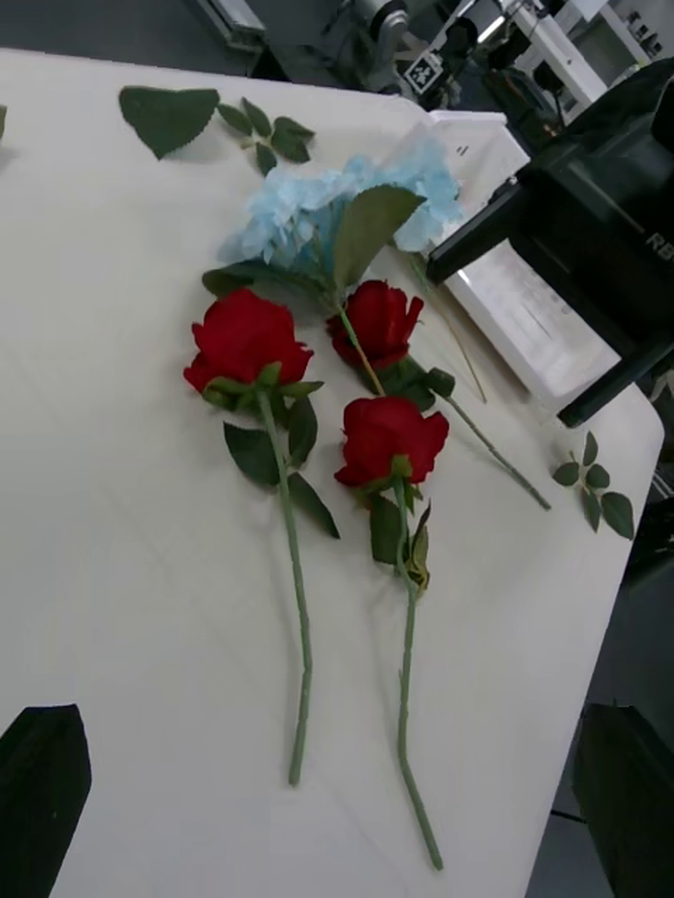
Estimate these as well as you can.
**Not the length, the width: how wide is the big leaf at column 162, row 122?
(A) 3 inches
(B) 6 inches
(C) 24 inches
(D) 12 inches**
(A) 3 inches

